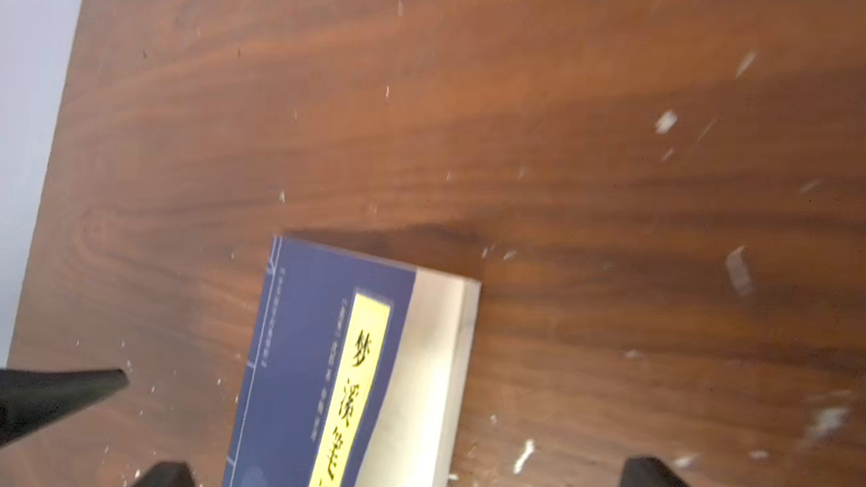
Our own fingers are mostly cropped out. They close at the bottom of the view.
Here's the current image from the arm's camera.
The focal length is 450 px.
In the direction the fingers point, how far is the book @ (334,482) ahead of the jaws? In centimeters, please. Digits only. 7.0
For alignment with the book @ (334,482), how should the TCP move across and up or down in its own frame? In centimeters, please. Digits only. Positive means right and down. [-2.4, 10.5]
